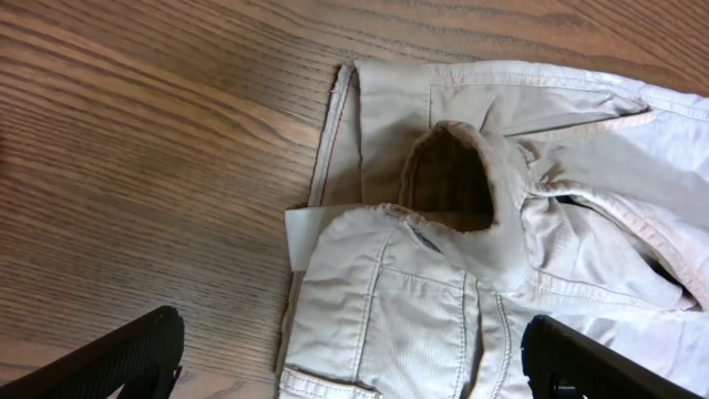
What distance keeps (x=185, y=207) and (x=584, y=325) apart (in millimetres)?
270

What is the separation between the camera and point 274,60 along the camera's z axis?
190mm

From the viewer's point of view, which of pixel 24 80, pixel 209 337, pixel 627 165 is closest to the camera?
pixel 24 80

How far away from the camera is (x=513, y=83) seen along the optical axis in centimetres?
21.9

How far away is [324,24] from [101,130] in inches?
4.96

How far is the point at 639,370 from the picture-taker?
2.53 inches

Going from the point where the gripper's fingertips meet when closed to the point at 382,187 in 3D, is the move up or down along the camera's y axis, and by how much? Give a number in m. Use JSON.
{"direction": "up", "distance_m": 0.041}

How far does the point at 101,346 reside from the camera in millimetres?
69

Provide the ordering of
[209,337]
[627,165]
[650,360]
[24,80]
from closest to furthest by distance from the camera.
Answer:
[24,80] → [209,337] → [627,165] → [650,360]

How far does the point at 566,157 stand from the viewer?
0.230 meters

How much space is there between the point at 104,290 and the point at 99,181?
0.060 meters

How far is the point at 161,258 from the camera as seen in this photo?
0.646ft

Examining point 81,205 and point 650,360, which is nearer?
point 81,205

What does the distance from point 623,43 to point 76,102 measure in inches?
12.66

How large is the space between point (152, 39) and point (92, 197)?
0.283 feet

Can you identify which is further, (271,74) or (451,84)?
(451,84)

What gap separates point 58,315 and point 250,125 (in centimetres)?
14.5

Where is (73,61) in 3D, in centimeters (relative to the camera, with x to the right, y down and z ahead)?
(-13.6, -6.7, 17.1)

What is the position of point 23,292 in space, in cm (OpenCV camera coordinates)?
(-17.3, 4.8, 18.6)

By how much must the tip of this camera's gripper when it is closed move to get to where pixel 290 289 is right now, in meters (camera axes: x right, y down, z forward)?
(-0.038, 0.020, 0.121)

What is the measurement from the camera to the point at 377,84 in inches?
7.91

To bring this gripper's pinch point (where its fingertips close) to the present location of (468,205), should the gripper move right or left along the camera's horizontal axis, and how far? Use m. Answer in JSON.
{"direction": "right", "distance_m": 0.065}

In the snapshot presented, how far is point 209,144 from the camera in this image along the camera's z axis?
0.627 feet

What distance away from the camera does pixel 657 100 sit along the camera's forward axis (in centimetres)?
23.9

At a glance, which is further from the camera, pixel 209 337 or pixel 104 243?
pixel 209 337

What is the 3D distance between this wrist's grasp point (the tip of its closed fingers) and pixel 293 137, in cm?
12.9

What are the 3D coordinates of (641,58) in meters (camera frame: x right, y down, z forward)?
(0.191, -0.095, 0.238)
